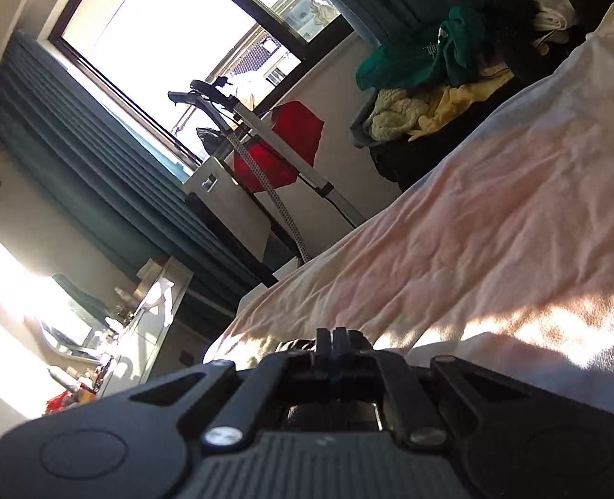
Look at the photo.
Q: Between the spot at (141, 10) and the spot at (579, 187), what's closest to the camera?
A: The spot at (579, 187) is nearer the lens.
Q: What's the depth of the spot at (501, 276) in this frame (feet)?
A: Somewhere near 1.1 ft.
Q: Is the spot at (142, 199) less than 13 ft away from where the picture was taken? Write 1 for yes and 0 for no.
A: 1
Q: In terms of distance from the camera, does the spot at (310, 198) exceed the spot at (201, 303)? Write 1 for yes and 0 for no.
A: 0
Q: Need depth of the spot at (182, 219) from the camera. (Unit: feet)
A: Its depth is about 6.1 ft.
